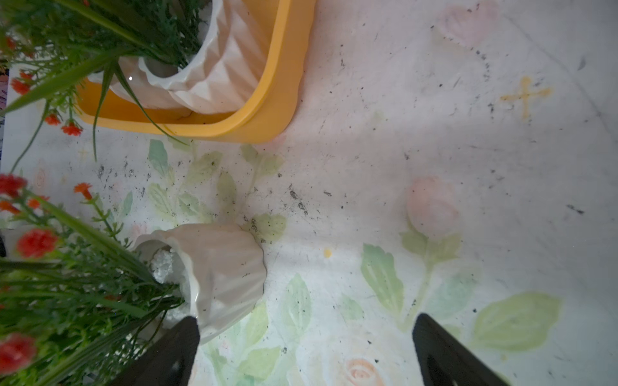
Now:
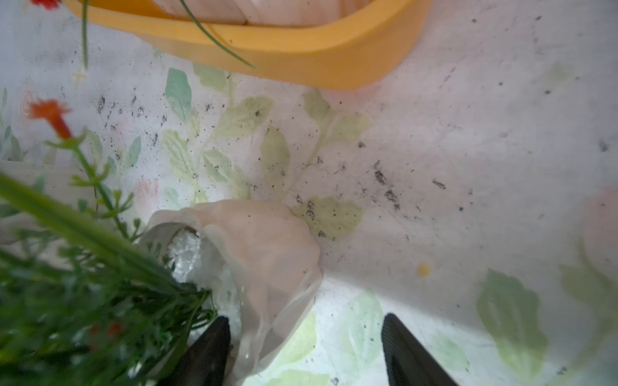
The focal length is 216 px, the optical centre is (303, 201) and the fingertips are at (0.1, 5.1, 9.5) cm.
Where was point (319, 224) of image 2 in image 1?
[260, 233]
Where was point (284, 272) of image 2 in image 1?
[222, 262]
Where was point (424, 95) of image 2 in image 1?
[311, 138]
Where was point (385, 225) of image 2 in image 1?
[301, 226]
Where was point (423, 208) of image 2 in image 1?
[321, 211]
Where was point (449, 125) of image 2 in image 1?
[327, 155]
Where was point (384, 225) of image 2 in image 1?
[300, 227]
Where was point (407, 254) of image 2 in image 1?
[316, 244]
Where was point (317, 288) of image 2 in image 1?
[262, 279]
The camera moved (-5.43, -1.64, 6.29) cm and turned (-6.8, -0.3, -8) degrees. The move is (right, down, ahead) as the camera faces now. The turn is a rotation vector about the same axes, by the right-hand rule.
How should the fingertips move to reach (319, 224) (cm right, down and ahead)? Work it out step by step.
Match in image 1: (260, 233)
Lens distortion: small
Without the rotation = (260, 233) rotated by (6.8, 0.3, 8) degrees = (259, 201)
Parallax in x = 259 − 319 = -60 px
Pixels from centre = 259 − 303 = -44 px
Depth = (focal length × move right − pixels from centre × move ahead) / parallax = (216 × (-5.43) − (-44) × 6.29) / (-60) = (-1172.88 − (-276.76)) / (-60) = -896.12 / (-60) = 14.9 cm
Right of the camera = (x − centre x) × depth / focal length = (319 − 303) × 14.9 / 216 = 1.1 cm
Down from the camera = (y − centre y) × depth / focal length = (224 − 201) × 14.9 / 216 = 1.6 cm
Offset = (right, down, depth) − fingertips = (1.1, 1.6, 14.9) − (0.1, 5.1, 9.5) = (1.0, -3.5, 5.4) cm
Would the fingertips close on that exact spot? no
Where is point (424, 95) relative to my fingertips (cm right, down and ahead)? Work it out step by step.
Match in image 1: (311, 138)
Lens distortion: small
Without the rotation = (311, 138) rotated by (6.8, 0.3, 8) degrees = (323, 111)
Parallax in x = 323 − 424 = -101 px
Pixels from centre = 323 − 303 = 20 px
Depth = (focal length × move right − pixels from centre × move ahead) / parallax = (216 × (-5.43) − 20 × 6.29) / (-101) = (-1172.88 − 125.8) / (-101) = -1298.68 / (-101) = 12.9 cm
Right of the camera ≈ 7.2 cm
Down from the camera ≈ -5.9 cm
Offset = (right, down, depth) − fingertips = (7.2, -5.9, 12.9) − (0.1, 5.1, 9.5) = (7.1, -11.0, 3.4) cm
Would the fingertips close on that exact spot? no
